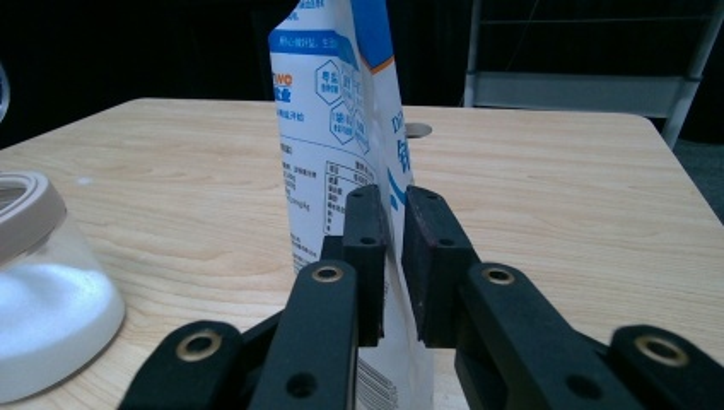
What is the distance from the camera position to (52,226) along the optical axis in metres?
0.176

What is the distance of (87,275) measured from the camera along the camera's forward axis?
19.8 cm

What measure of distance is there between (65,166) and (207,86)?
1134 millimetres

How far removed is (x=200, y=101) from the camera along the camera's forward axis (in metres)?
0.626

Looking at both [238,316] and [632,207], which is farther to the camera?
[632,207]

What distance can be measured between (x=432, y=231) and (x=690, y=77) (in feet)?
5.274

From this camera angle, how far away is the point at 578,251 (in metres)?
0.238

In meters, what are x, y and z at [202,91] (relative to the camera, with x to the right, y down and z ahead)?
(-0.627, -0.447, 1.459)

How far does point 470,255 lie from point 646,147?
14.59 inches

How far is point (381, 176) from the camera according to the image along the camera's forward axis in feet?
0.378

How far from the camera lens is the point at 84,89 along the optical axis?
3.703ft

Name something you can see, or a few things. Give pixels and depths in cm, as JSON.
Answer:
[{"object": "bag", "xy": [340, 111], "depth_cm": 10.9}]

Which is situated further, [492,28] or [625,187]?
[492,28]

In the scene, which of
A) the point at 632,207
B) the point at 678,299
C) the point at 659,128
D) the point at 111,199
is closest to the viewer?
the point at 678,299

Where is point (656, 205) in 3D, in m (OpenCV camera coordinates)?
(0.217, 0.001, 0.271)

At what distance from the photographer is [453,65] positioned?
1.606m

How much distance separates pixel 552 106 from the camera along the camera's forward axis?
1454 millimetres

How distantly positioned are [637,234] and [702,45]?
54.71 inches
